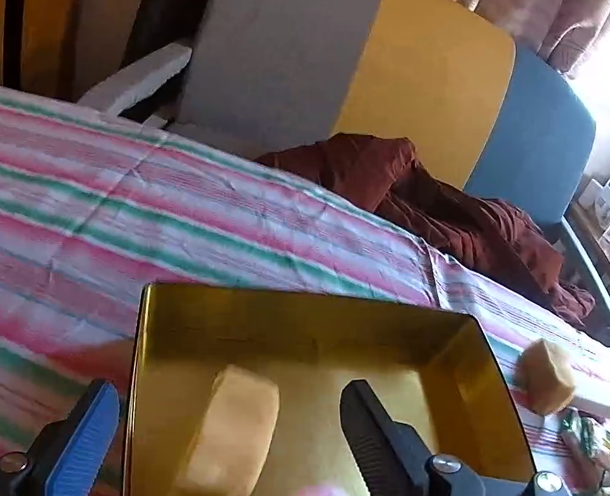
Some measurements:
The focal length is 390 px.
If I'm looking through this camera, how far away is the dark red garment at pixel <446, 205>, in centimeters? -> Roughly 60.1 cm.
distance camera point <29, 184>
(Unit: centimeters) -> 30.5 cm, roughly.
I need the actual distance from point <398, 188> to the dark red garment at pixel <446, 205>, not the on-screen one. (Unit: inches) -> Estimated: 3.3 in.
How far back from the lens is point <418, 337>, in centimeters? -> I'd say 32.0 cm.
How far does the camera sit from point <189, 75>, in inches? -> Close to 33.3 in.
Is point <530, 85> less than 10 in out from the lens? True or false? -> False.
